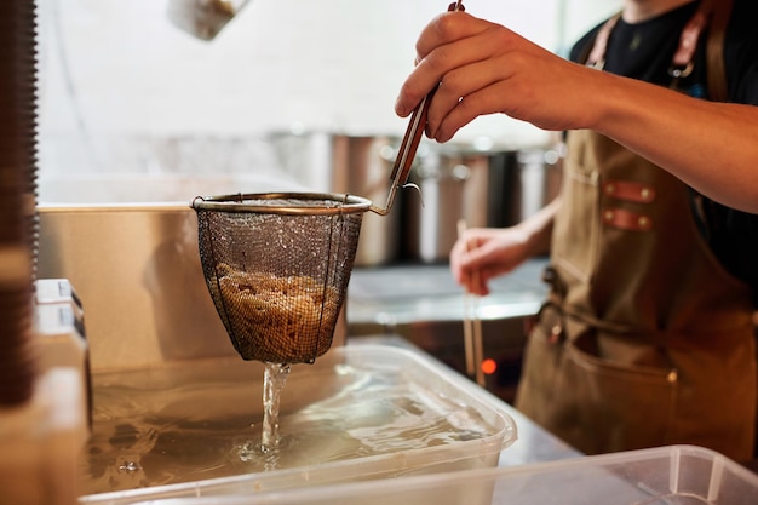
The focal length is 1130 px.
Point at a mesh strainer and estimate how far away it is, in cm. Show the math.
Position in the image: (279, 268)
Endpoints: (277, 362), (280, 194)
Size in the image = sqrt((280 - 277)^2 + (362 - 194)^2) = 168 px
Real size ≈ 14.0 cm
Depth = focal length * real size / size in the image = 1130 * 14.0 / 168 = 94.2 cm
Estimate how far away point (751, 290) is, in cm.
141.1
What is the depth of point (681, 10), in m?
1.41
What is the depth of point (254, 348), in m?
0.95
